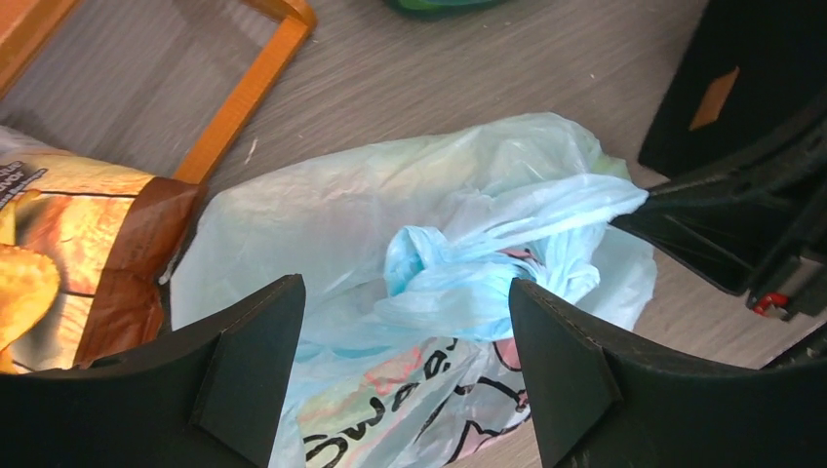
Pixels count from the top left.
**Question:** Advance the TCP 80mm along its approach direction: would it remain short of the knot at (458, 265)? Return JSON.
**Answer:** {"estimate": false}

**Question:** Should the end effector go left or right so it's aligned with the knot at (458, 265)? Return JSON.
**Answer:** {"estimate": "right"}

